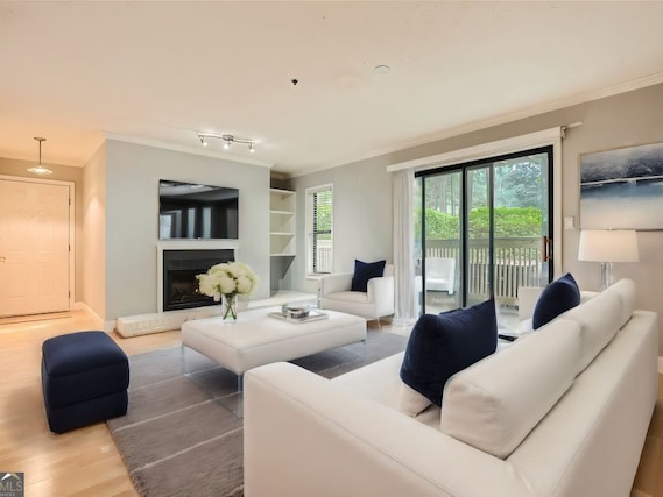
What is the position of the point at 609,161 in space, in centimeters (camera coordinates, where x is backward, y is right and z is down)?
(-317, 246, -78)

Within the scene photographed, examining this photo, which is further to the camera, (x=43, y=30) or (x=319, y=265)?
(x=319, y=265)

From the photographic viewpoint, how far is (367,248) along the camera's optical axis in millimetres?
5328

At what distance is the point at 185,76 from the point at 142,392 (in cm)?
247

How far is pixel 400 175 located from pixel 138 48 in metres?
3.33

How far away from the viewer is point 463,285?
427 centimetres

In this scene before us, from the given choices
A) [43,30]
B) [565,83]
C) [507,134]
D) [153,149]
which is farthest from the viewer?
[153,149]

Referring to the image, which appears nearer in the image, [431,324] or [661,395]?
[431,324]

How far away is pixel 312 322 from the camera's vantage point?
2.88m

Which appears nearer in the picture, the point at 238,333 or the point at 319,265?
the point at 238,333

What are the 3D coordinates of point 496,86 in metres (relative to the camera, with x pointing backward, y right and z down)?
(-3.11, 1.44, -1.42)

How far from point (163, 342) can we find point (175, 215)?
1732mm

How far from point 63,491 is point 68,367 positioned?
676 millimetres

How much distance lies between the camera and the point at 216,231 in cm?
509

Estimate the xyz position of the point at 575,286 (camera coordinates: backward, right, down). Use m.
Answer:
(-2.10, 1.43, 0.23)

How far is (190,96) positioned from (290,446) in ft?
10.4

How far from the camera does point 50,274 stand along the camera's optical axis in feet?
17.6

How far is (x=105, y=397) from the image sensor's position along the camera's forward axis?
82.4 inches

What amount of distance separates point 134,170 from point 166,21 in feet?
8.91

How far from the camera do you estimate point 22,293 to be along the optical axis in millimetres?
5135

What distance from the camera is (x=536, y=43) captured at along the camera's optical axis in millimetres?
2455

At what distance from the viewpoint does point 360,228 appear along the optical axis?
17.8 feet

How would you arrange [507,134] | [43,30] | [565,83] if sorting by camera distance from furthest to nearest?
1. [507,134]
2. [565,83]
3. [43,30]
